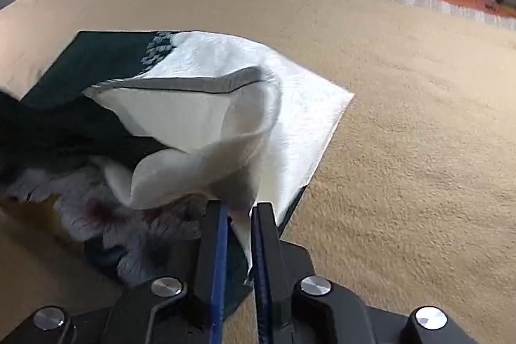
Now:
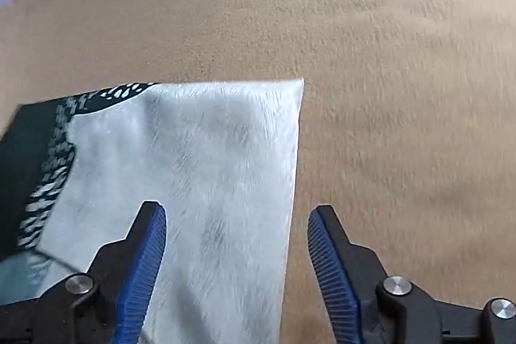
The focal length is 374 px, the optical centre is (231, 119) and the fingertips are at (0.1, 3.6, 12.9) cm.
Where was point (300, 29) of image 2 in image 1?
[355, 66]
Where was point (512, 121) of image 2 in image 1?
[478, 151]
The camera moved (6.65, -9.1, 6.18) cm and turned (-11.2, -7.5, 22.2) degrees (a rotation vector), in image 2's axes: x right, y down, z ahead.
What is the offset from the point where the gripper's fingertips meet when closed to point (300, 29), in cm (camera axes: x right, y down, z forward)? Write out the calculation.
In image 1: (355, 66)
Lens distortion: small
With the camera's turn undone = (355, 66) rotated by (11.2, 7.5, -22.2) degrees = (372, -74)
Parallax in y = -74 - 29 = -103 px
Pixels from centre = -74 - 119 = -193 px
Depth = (focal length * move down - pixels from centre * move ahead) / parallax = (374 * (-9.1) - (-193) * 6.18) / (-103) = (-3403.4 - (-1192.74)) / (-103) = -2210.66 / (-103) = 21.5 cm
Right of the camera: about 4.1 cm
Down from the camera: about -5.4 cm
Offset = (right, down, depth) - fingertips = (4.1, -5.4, 21.5) - (0.1, 3.6, 12.9) = (4.0, -9.0, 8.6) cm
Between the fingers? no
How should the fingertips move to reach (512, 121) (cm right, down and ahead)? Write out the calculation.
In image 1: (478, 151)
Lens distortion: too large to triangulate
Depth by eye: about 12.8 cm
Right of the camera: about 12.1 cm
Down from the camera: about 0.1 cm
Offset = (right, down, depth) - fingertips = (12.1, 0.1, 12.8) - (0.1, 3.6, 12.9) = (12.0, -3.5, -0.1) cm
Between the fingers? no
